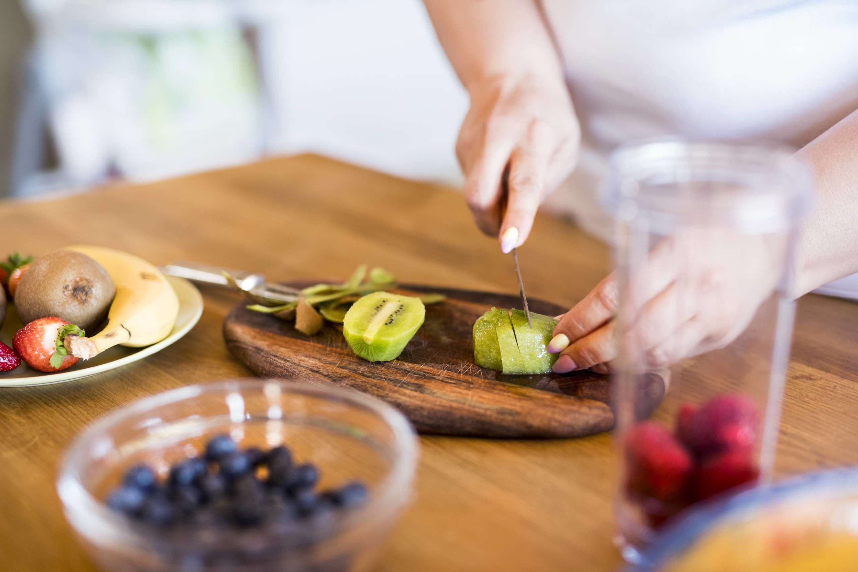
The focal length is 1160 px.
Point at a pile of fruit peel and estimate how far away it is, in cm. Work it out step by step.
Location: (332, 298)
Opposite edges: (248, 309), (442, 295)
Size in the image = √((442 − 248)² + (309 − 295)²) = 195 px
True size ≈ 12.6 cm
Depth = focal length × true size ÷ size in the image = 1160 × 12.6 ÷ 195 = 75.0 cm
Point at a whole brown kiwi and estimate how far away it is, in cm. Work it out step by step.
Location: (65, 290)
Opposite edges: (18, 287), (115, 292)
Size in the image = √((115 − 18)² + (292 − 287)²) = 97 px
True size ≈ 5.8 cm
Depth = focal length × true size ÷ size in the image = 1160 × 5.8 ÷ 97 = 69.4 cm
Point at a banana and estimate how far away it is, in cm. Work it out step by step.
Location: (129, 304)
Opposite edges: (117, 345), (142, 259)
Size in the image = √((142 − 117)² + (345 − 259)²) = 90 px
True size ≈ 5.5 cm
Depth = focal length × true size ÷ size in the image = 1160 × 5.5 ÷ 90 = 70.9 cm
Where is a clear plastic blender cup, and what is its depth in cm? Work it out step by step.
Location: (699, 318)
Opposite edges: (634, 558), (716, 143)
Size in the image = √((716 − 634)² + (558 − 143)²) = 423 px
True size ≈ 19.0 cm
Depth = focal length × true size ÷ size in the image = 1160 × 19.0 ÷ 423 = 52.1 cm
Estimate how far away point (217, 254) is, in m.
0.892
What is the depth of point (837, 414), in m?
0.634
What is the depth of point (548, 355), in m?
0.669
